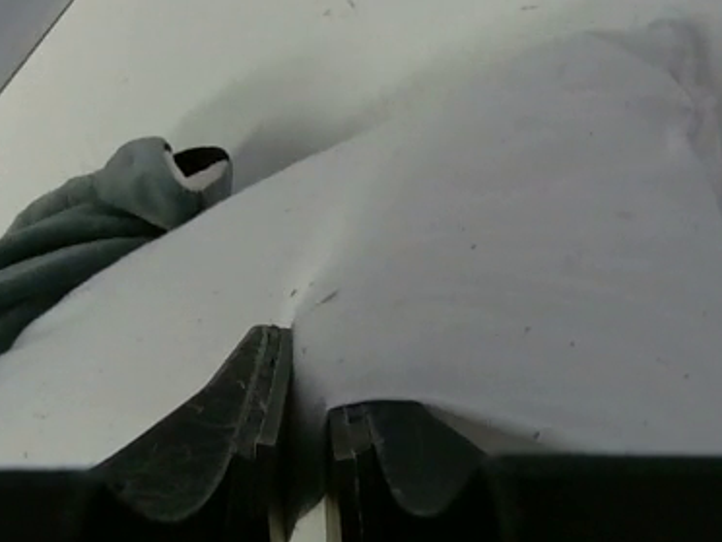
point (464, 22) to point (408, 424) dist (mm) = 317
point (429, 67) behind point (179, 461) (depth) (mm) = 306
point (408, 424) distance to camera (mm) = 94
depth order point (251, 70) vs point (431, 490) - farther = point (251, 70)
